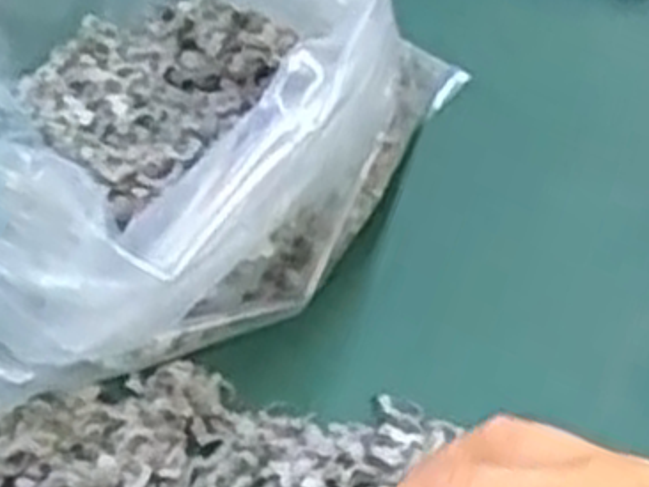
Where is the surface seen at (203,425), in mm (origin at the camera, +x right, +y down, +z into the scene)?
(-33, 50, 378)

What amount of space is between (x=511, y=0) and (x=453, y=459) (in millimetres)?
255

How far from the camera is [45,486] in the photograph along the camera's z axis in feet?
1.19

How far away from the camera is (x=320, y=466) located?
35.8 centimetres

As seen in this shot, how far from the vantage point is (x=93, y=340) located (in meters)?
0.33

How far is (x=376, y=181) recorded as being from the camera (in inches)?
16.45

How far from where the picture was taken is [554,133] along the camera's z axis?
0.46 meters

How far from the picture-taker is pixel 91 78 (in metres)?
0.43

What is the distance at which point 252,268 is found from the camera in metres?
0.38

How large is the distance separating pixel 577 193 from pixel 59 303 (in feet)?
0.63

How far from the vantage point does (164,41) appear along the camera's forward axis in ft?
1.43

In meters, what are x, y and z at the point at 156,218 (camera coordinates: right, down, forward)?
(-0.039, -0.006, 0.325)

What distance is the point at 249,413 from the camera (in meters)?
0.38

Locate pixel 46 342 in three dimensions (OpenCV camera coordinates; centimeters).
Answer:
(-6.6, 2.4, 33.3)

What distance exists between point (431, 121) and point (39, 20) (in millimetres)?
133
